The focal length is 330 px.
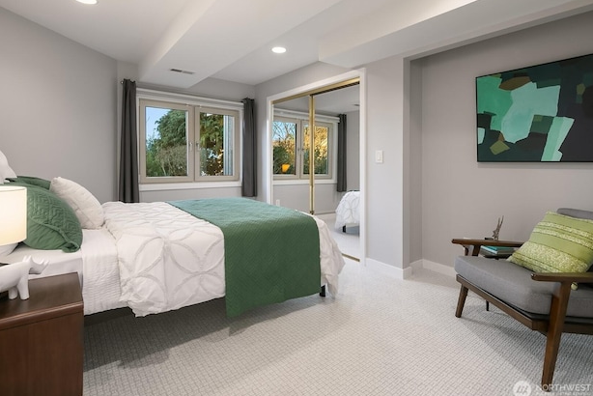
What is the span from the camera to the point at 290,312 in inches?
103

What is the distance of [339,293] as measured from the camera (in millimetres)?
3004

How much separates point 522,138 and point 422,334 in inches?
72.9

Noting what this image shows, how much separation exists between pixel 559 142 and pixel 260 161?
12.7ft

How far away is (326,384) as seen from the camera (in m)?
1.75

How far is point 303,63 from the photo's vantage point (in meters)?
4.33

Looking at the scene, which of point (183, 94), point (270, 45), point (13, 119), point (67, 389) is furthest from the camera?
point (183, 94)

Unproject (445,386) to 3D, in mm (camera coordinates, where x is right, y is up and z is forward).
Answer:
(776, -982, 1743)

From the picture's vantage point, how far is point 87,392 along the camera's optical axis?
1659mm

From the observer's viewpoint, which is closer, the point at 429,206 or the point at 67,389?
the point at 67,389

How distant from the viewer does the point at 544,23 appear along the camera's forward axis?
266cm

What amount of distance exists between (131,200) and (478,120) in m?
4.04

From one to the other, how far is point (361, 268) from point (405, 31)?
7.78ft

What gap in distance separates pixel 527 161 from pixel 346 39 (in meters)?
1.91

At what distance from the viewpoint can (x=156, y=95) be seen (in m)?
4.51

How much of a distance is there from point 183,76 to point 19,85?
1669 millimetres

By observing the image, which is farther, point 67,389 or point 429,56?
point 429,56

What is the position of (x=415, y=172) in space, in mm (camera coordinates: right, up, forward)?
(1269, 273, 3560)

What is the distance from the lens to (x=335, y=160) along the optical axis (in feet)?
14.7

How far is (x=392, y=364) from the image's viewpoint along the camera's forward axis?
193 centimetres

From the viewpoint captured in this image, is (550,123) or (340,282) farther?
(340,282)

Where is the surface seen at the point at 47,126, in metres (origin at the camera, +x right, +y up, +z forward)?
(-2.51, 0.73, 3.33)

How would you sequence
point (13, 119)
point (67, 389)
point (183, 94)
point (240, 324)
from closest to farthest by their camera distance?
point (67, 389) → point (240, 324) → point (13, 119) → point (183, 94)
